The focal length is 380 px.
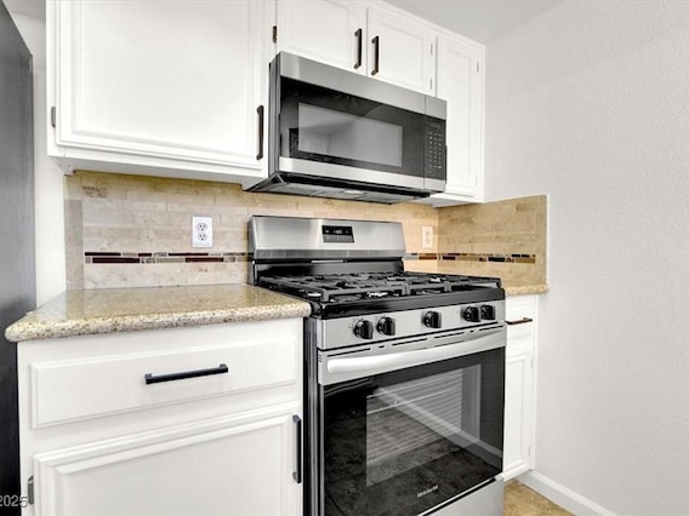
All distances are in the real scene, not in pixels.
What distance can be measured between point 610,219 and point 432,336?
899 millimetres

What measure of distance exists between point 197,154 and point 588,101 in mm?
1584

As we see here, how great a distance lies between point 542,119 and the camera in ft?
5.75

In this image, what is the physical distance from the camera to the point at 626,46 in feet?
4.74

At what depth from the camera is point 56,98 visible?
1.11 metres

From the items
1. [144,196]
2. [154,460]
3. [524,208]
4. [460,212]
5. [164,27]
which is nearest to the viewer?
[154,460]

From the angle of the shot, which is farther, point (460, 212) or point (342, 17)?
point (460, 212)

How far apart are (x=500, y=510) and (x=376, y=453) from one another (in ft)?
2.28

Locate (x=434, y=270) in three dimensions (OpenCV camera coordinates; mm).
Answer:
(550, 77, 2284)

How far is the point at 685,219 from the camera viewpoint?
1.28 m

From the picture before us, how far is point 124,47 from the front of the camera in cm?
119

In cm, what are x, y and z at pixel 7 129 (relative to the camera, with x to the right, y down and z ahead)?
(-101, -39, 113)

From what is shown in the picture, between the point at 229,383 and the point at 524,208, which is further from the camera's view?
the point at 524,208

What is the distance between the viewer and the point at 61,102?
1.11 meters

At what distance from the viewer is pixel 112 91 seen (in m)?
1.18

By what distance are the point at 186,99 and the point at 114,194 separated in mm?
480

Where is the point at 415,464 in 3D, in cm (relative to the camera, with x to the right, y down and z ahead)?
(24, 70, 128)

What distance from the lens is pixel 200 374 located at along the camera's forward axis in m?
0.96

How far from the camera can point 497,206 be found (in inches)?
77.8

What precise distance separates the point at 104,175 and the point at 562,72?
1.97 meters

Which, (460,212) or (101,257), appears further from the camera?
(460,212)

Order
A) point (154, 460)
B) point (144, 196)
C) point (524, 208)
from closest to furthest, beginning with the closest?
point (154, 460) < point (144, 196) < point (524, 208)

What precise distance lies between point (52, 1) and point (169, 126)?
0.44 m
